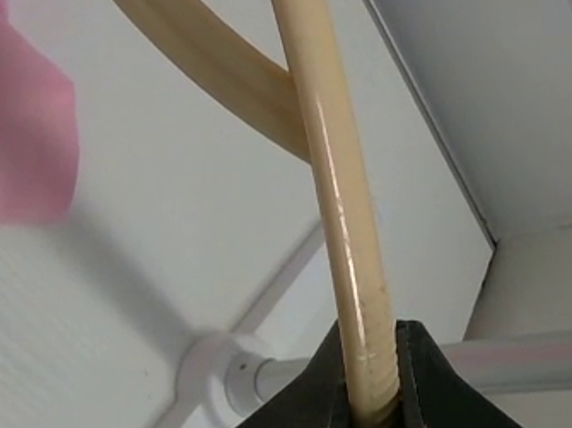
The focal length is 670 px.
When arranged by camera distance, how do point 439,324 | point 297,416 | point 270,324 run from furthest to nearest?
1. point 439,324
2. point 270,324
3. point 297,416

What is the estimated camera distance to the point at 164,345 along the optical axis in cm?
37.7

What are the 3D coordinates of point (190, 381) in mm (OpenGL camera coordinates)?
(-51, -91, -373)

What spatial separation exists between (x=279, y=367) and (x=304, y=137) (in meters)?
0.275

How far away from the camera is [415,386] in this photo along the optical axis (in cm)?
10.0

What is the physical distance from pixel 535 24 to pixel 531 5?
1.8cm

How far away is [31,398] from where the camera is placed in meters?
0.320

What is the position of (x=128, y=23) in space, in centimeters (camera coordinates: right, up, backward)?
(-8.5, 10.5, -39.0)

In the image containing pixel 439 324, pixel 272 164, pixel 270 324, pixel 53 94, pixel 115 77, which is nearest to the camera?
pixel 53 94

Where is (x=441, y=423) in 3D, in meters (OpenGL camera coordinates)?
(0.020, -0.027, -0.084)

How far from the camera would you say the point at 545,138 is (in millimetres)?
661

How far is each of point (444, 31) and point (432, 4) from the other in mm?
28

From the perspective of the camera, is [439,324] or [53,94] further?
[439,324]

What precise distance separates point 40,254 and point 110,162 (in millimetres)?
62

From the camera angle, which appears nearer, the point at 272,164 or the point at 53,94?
the point at 53,94

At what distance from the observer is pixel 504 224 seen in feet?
2.471

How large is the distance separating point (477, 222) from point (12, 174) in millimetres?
496

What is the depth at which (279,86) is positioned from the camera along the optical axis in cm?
9.9

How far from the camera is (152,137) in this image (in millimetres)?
392

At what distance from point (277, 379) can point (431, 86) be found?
1.372 ft

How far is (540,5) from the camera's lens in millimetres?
580

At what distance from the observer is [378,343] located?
3.74 inches

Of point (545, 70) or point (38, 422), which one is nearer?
point (38, 422)
